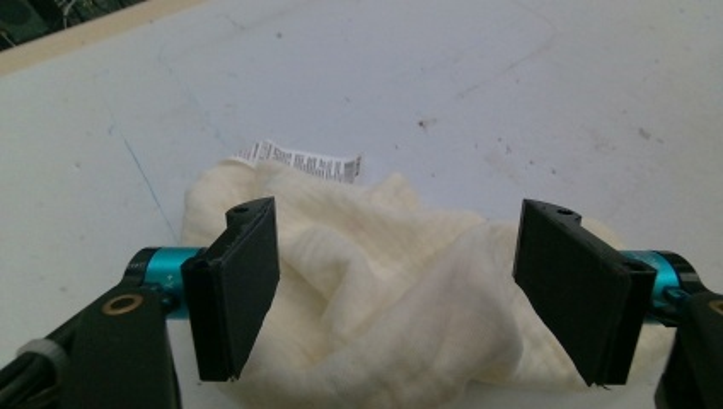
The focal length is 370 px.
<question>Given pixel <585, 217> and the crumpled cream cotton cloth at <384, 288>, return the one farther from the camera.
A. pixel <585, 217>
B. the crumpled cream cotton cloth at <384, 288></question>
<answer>A</answer>
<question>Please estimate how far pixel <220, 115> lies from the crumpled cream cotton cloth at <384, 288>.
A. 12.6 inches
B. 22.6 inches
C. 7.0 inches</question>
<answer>C</answer>
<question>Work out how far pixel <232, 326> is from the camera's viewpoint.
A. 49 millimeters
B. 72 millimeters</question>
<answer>B</answer>
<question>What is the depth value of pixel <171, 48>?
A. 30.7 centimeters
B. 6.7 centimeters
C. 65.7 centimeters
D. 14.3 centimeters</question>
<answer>A</answer>
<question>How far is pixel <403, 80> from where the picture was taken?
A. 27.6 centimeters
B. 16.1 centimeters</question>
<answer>A</answer>
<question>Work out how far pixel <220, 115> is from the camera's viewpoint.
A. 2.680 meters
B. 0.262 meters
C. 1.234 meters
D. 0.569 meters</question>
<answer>B</answer>
